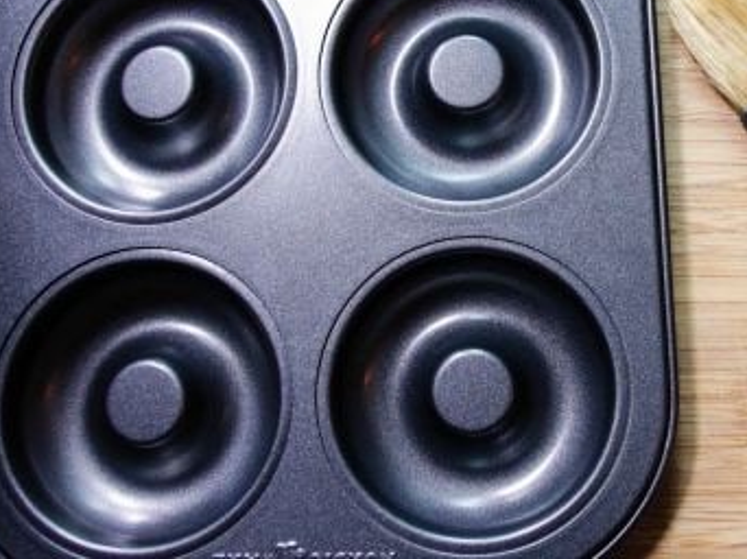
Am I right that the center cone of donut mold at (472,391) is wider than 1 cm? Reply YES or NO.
YES
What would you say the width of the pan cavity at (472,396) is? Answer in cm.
9.1 cm
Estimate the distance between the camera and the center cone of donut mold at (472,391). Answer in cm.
56.7 cm
